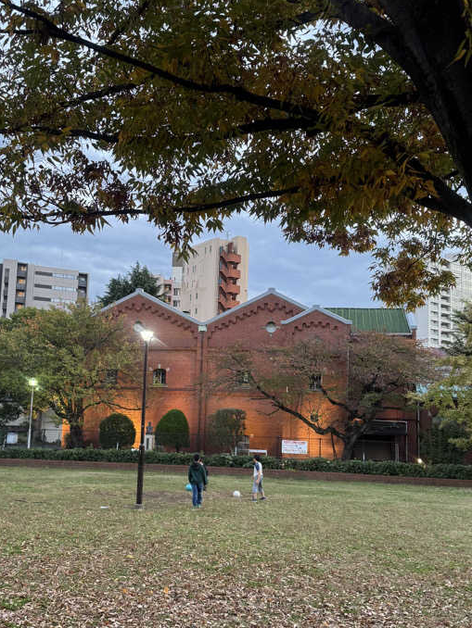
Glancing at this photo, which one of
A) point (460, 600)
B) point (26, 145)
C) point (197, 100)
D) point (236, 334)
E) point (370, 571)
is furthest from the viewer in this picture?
point (236, 334)

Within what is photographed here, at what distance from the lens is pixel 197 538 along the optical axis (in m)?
11.0

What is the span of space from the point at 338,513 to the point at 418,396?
575 inches

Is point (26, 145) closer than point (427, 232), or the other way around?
point (26, 145)

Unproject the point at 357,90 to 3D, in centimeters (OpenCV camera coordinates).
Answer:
(74, -136, 375)

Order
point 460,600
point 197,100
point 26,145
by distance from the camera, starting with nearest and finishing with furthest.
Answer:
point 197,100
point 26,145
point 460,600

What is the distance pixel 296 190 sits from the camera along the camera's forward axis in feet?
13.4

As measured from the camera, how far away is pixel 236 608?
6.73m

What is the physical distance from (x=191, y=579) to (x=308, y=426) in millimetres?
29642

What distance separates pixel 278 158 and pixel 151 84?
96cm

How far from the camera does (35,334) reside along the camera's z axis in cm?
3426

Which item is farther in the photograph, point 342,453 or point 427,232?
point 342,453

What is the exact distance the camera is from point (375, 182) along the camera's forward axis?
135 inches

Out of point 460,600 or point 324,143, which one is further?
point 460,600

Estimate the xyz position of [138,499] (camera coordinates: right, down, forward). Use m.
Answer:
(-2.56, 4.88, 15.33)

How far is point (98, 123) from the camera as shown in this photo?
4561 mm

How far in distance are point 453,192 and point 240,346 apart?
32808 mm

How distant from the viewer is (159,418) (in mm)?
40874

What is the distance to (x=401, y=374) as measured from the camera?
31.6 metres

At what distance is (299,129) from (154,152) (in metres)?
0.97

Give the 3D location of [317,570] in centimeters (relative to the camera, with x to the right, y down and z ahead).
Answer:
(124, 391, 895)

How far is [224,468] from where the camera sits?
102 feet

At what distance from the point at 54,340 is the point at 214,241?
151ft
